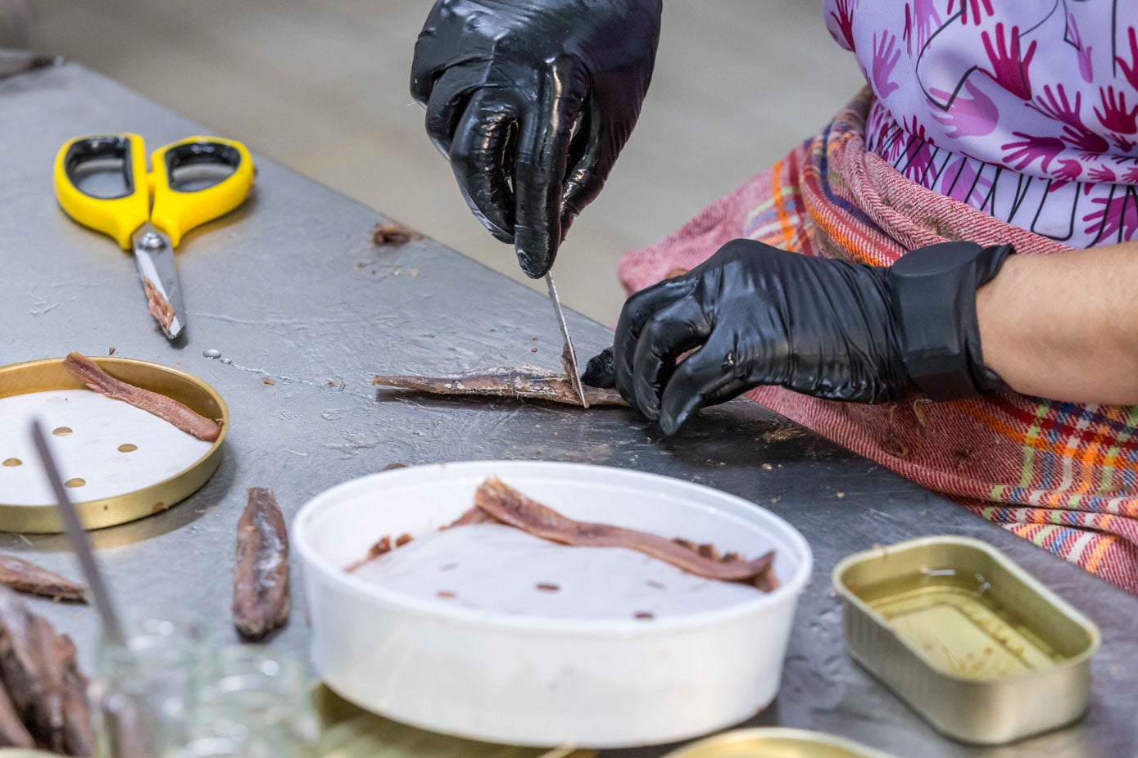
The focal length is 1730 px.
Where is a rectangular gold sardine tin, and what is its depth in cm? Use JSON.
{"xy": [967, 637], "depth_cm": 64.2}
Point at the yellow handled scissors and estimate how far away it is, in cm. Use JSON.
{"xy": [166, 204], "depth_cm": 96.2}
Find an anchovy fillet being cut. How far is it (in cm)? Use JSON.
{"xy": [505, 386], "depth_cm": 82.1}
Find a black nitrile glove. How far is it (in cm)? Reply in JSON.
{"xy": [802, 328], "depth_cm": 77.0}
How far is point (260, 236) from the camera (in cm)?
98.1
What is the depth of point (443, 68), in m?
0.85
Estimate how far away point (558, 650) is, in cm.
56.9
